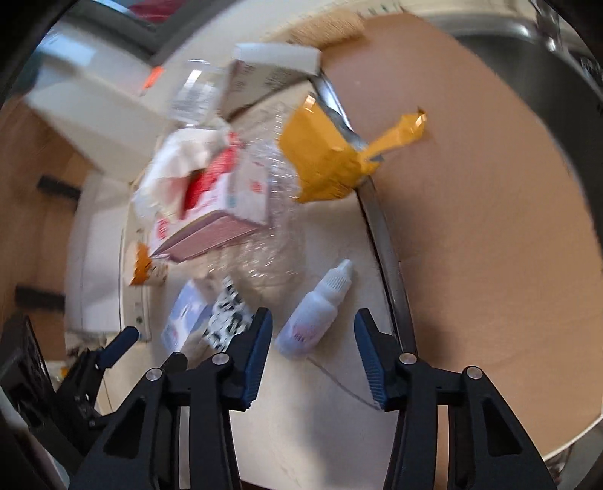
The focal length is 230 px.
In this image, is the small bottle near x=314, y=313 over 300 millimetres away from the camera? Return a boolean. false
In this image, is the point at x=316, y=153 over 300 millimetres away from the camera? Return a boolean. false
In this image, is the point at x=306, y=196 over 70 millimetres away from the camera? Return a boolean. true
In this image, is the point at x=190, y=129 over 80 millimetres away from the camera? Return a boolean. true
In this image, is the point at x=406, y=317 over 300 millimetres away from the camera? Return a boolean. false
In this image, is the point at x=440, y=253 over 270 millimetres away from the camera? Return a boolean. false
